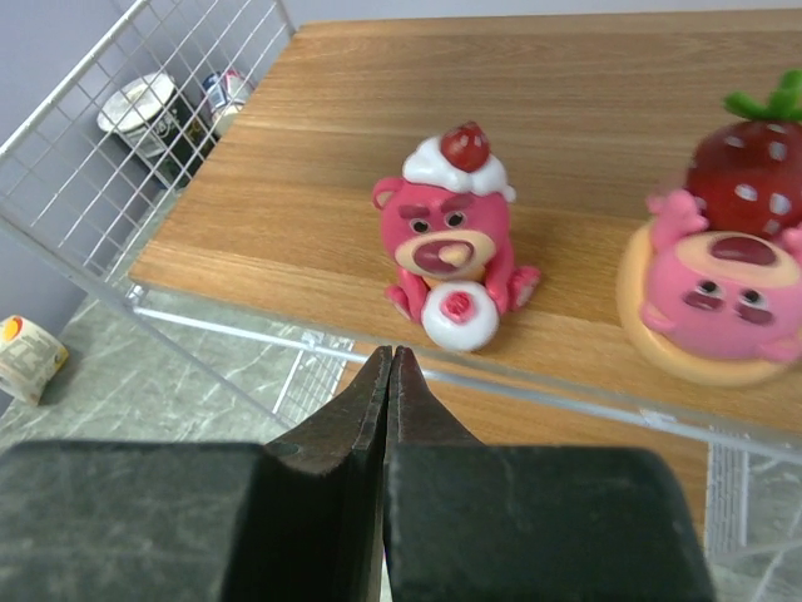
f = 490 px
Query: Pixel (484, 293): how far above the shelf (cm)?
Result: 2.2 centimetres
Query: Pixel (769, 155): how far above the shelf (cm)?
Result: 5.2 centimetres
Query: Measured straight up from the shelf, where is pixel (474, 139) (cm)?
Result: 6.4 centimetres
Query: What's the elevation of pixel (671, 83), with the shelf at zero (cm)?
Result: 0.0 centimetres
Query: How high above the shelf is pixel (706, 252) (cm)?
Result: 3.7 centimetres
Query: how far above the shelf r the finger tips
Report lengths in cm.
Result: 1.7 centimetres
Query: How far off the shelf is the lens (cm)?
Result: 14.9 centimetres
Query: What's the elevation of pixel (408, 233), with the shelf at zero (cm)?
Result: 4.5 centimetres
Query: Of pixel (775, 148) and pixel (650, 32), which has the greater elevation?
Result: pixel (775, 148)
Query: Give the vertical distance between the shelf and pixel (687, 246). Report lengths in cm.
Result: 3.5 centimetres
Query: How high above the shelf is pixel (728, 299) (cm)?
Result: 3.4 centimetres
